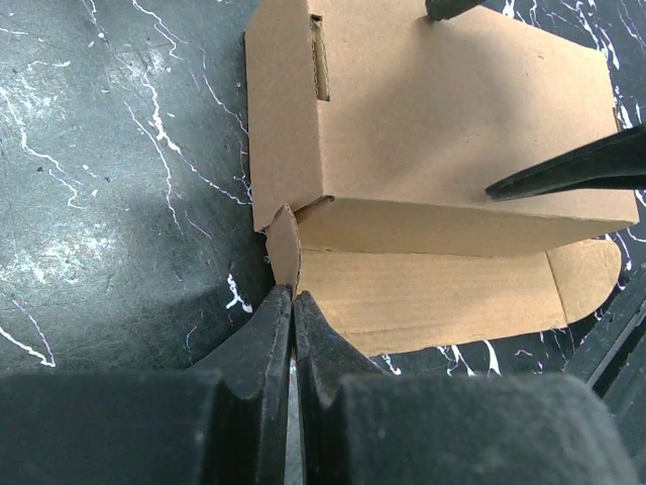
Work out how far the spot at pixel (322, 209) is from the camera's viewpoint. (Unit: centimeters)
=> Approximately 13.8 centimeters.
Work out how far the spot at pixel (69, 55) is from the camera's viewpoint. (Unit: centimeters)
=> Approximately 14.6 centimeters.
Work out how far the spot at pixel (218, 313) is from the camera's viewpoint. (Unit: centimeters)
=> Approximately 15.6 centimeters.
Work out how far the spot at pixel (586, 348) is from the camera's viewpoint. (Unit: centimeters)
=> Approximately 26.9 centimeters.
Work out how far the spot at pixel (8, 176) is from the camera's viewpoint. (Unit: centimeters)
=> Approximately 13.0 centimeters.
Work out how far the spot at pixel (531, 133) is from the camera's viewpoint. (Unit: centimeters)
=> Approximately 18.5 centimeters.
